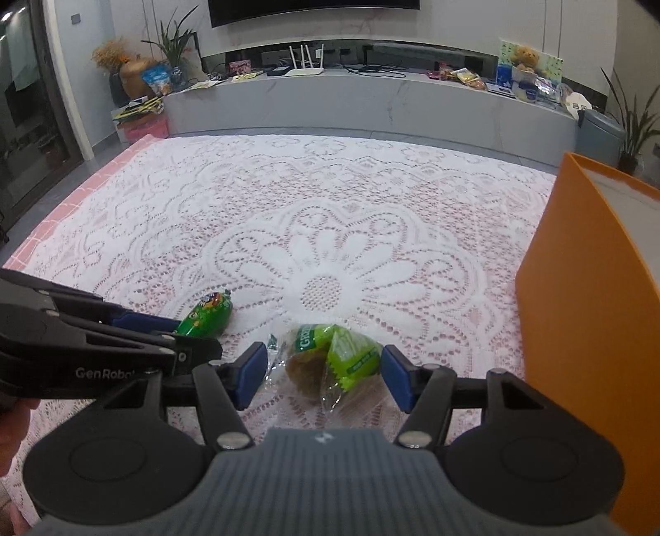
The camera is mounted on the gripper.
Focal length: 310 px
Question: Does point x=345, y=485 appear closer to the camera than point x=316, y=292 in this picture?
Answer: Yes

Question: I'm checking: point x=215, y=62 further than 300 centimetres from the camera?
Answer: No

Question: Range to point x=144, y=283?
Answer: Roughly 24.5 centimetres from the viewpoint.

